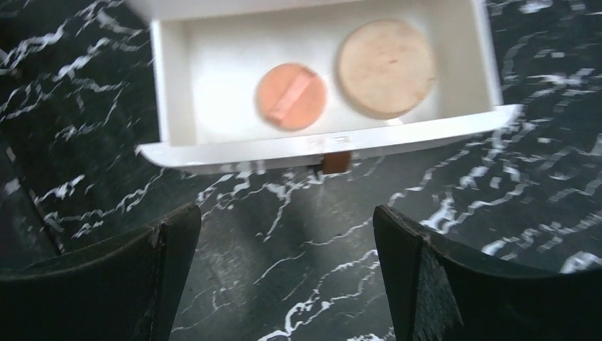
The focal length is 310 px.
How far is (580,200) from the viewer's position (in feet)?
0.99

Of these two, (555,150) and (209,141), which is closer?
(209,141)

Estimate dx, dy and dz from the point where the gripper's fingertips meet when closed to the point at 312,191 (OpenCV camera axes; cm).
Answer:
(1.8, -0.1, 13.5)

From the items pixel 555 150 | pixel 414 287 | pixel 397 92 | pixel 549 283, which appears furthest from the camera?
pixel 555 150

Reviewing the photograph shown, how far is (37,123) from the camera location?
272 mm

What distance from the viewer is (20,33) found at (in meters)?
0.28

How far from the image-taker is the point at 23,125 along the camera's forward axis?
271 mm

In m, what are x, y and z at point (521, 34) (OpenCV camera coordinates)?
(0.224, -0.142, 0.310)

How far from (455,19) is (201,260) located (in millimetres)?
298

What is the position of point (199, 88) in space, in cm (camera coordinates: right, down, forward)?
(-9.4, -7.9, 28.3)

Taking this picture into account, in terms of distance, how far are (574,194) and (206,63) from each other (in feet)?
1.25

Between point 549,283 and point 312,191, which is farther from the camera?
point 312,191

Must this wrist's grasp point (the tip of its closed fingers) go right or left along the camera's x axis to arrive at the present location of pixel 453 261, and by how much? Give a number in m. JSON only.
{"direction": "right", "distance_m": 0.046}

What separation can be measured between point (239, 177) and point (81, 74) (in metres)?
0.17

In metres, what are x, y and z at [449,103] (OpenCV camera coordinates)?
(0.132, -0.063, 0.273)

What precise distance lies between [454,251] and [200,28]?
0.957 ft

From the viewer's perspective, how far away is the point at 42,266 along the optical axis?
0.07 metres

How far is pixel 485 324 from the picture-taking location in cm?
6.2

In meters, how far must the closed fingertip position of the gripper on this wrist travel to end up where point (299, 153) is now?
0.07

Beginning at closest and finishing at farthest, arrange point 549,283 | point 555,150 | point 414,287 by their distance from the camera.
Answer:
point 549,283, point 414,287, point 555,150

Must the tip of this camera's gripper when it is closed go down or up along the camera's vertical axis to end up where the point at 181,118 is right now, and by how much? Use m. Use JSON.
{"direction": "up", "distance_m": 0.060}

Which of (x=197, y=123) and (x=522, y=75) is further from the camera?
(x=522, y=75)

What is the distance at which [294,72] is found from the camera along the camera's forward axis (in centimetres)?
27.1

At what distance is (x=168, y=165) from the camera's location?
7.98 inches

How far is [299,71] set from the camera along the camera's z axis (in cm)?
27.1

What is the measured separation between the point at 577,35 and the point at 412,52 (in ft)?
0.63

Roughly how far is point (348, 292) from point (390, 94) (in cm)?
18.2
